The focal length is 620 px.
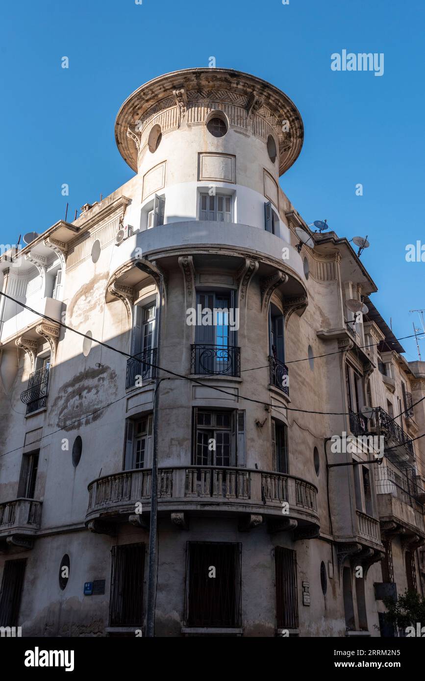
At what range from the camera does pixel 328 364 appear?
2595 cm

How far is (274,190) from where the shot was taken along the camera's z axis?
23.8 m

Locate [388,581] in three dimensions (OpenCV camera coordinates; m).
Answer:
(8.15, 11.13, 28.80)

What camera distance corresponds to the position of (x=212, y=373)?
1923 centimetres

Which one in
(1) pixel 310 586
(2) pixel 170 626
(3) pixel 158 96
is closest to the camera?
(2) pixel 170 626

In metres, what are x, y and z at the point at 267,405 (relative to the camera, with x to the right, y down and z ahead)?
(1.75, 2.05, 19.72)

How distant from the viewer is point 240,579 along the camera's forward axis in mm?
17109

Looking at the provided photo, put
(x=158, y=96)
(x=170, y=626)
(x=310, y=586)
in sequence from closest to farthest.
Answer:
(x=170, y=626) < (x=310, y=586) < (x=158, y=96)

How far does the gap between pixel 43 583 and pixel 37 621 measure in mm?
1232

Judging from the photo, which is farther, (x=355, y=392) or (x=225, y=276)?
(x=355, y=392)

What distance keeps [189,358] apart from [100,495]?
4.93 metres

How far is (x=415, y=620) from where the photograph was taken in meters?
21.6

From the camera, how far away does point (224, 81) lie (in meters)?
22.9

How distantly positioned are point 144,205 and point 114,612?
45.2 feet

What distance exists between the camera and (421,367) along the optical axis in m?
46.6

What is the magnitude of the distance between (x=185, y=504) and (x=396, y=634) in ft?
40.5

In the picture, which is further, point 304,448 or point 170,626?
point 304,448

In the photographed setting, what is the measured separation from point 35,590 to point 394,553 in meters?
17.6

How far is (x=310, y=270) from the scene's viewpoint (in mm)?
26797

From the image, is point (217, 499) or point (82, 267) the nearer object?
point (217, 499)

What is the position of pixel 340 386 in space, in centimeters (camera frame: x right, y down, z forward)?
(519, 186, 2528)

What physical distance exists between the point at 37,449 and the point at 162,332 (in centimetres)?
905

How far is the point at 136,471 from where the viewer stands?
17.7 m
